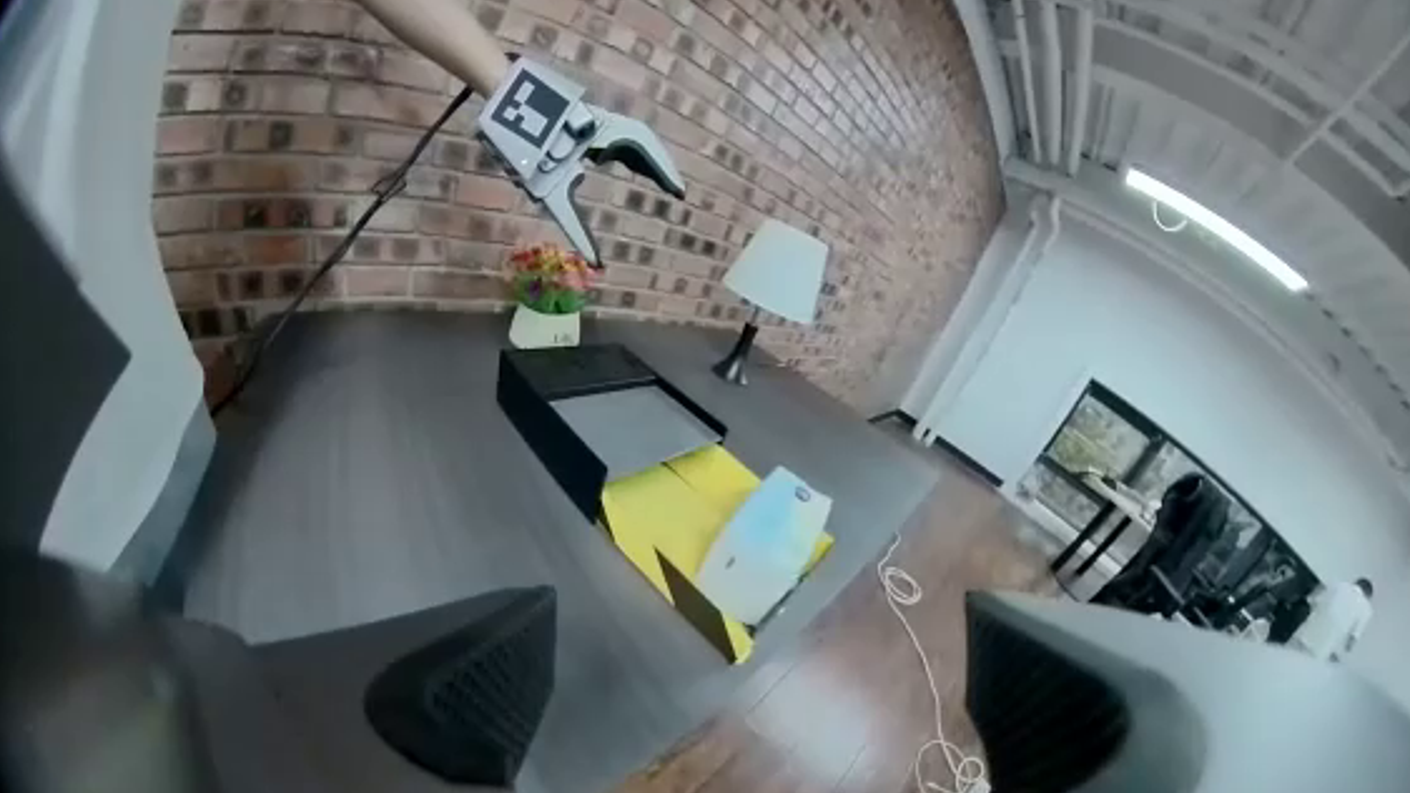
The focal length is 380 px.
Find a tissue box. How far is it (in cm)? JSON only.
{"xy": [766, 525], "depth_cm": 33.3}
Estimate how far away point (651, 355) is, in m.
0.813
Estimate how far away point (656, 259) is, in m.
0.898
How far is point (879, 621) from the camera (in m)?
1.373
